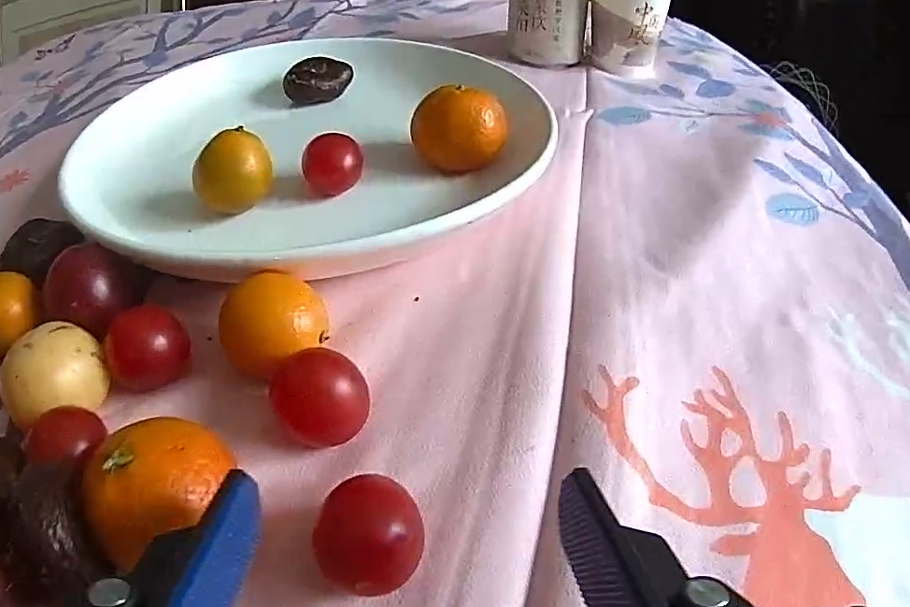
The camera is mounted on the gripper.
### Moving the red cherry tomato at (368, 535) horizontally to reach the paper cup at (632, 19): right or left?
right

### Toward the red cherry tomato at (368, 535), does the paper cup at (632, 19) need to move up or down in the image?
down

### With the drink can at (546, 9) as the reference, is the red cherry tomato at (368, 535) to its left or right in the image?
left

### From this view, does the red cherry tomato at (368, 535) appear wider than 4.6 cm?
no

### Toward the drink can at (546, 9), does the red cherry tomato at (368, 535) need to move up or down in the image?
up

